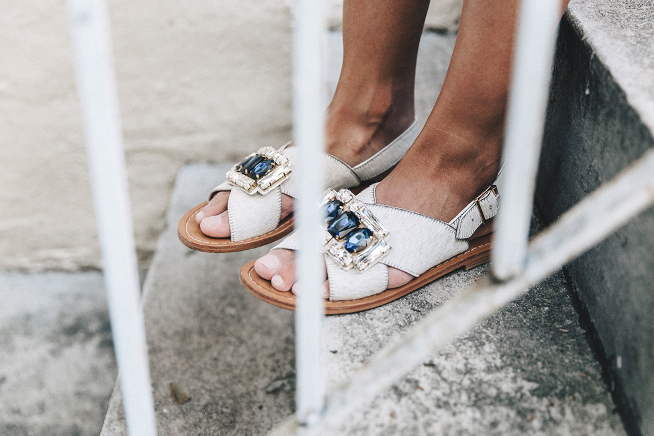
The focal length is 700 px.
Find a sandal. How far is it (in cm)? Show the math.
Position in the image: (374, 250)
Endpoints: (243, 283), (496, 212)
Span in the image = √((496 - 243)² + (283 - 212)²) = 263 px
Real span ≈ 23.0 cm
Depth = focal length · real span / span in the image = 700 · 23.0 / 263 = 61.2 cm
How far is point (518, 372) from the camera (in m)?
0.53
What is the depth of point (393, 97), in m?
0.72
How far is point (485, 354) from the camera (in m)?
0.55
